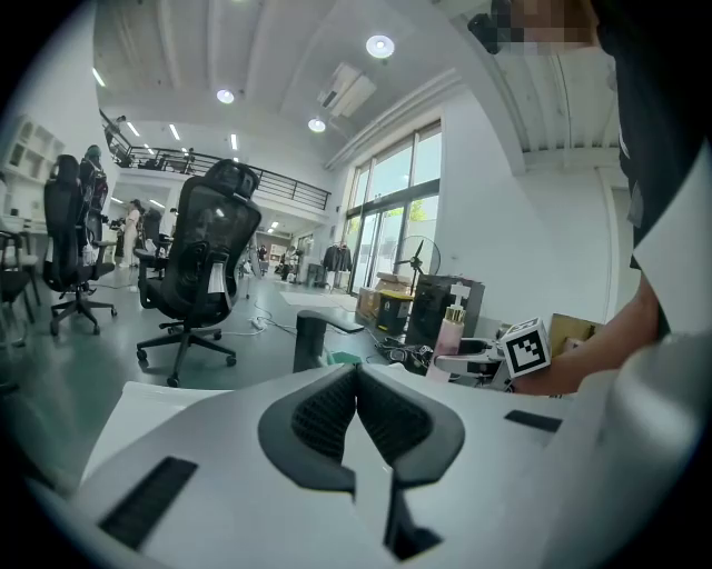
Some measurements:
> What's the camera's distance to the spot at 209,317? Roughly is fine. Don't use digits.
seventy-four centimetres
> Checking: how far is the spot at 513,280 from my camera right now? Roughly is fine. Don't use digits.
one hundred sixty-two centimetres
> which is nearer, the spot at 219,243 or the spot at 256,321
the spot at 219,243
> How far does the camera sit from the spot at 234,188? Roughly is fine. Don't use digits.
sixty-seven centimetres
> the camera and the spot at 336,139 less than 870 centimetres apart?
yes
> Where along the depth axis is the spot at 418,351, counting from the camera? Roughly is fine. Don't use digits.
one hundred forty-five centimetres
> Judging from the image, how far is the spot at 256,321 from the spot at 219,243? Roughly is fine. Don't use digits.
one hundred sixteen centimetres
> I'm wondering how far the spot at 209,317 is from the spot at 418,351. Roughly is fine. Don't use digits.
one hundred sixty-two centimetres
